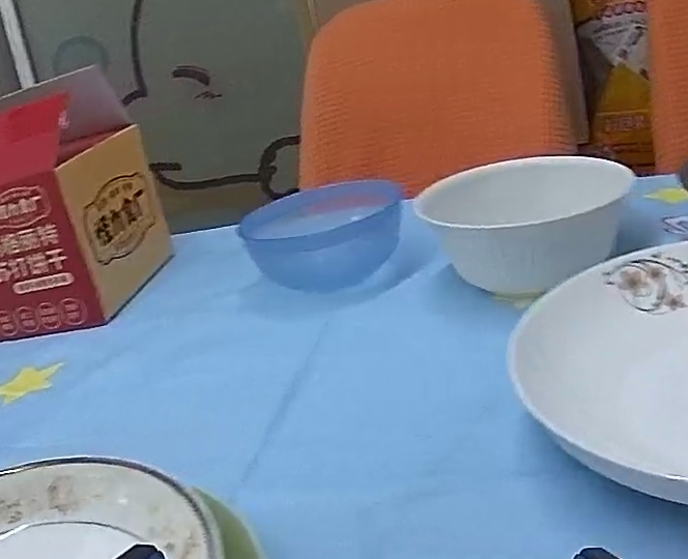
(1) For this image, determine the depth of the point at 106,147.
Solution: about 51 centimeters
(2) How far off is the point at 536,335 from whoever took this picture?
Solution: about 28 centimeters
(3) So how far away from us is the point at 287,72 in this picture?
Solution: about 152 centimeters
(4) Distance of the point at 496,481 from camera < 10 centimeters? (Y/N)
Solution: N
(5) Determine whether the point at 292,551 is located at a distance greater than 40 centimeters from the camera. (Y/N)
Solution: N
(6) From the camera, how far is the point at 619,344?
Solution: about 30 centimeters
